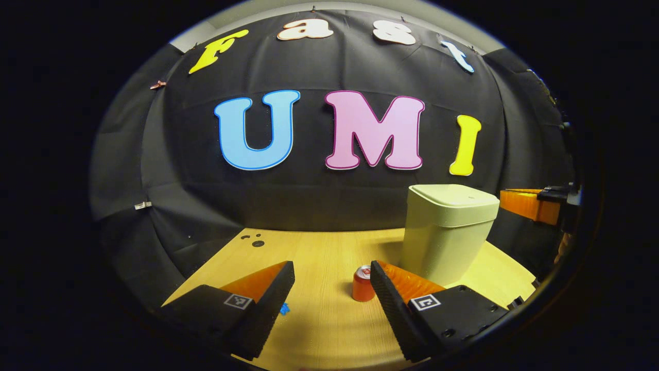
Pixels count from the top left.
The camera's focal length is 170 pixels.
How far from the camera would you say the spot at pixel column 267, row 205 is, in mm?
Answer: 626 mm
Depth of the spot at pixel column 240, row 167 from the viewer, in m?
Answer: 0.540 m
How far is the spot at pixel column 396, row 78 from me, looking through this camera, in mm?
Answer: 436 mm
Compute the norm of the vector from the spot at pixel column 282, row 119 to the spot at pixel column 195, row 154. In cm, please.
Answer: 41.9 cm
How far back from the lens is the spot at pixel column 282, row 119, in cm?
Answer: 49.1 cm
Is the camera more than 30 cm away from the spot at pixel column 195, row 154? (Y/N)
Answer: Y
